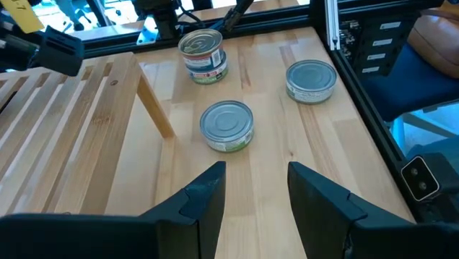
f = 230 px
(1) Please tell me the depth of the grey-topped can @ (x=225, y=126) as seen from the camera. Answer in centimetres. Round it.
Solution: The camera is 37 cm from the grey-topped can @ (x=225, y=126).
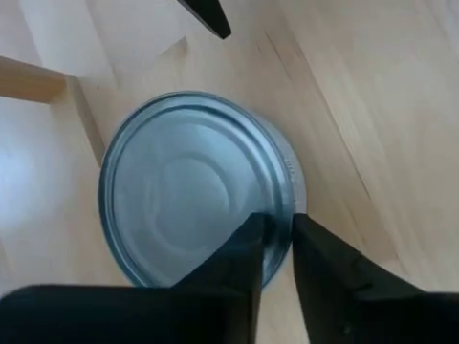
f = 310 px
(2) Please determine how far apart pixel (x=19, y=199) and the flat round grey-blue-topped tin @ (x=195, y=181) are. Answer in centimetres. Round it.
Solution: My estimate is 14 cm.
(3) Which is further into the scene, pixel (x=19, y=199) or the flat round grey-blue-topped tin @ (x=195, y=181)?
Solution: That would be pixel (x=19, y=199).
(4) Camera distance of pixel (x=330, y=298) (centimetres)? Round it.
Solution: About 7 cm from the camera.
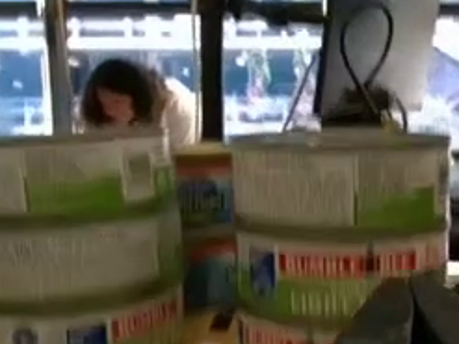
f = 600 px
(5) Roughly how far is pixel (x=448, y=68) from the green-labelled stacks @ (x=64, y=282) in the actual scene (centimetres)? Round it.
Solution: Just about 346 cm.
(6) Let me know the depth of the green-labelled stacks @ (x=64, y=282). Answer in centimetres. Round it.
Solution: Looks like 23 cm.
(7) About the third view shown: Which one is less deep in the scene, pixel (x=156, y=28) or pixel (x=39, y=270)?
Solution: It's pixel (x=39, y=270).
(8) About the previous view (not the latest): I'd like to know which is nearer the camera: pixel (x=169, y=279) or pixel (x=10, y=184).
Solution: Pixel (x=169, y=279) is closer.
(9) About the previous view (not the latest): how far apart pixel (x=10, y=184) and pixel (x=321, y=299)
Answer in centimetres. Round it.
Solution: About 20 cm apart.
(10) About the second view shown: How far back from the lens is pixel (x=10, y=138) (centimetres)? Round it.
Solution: It's roughly 19 cm from the lens.
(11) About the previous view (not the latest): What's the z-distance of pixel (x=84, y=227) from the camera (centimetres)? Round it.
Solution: Roughly 17 cm from the viewpoint.
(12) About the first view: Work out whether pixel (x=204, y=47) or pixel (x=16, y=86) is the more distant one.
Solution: Pixel (x=204, y=47) lies farther out.
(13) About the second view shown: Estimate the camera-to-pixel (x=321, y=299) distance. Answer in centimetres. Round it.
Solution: I'd say 7 cm.
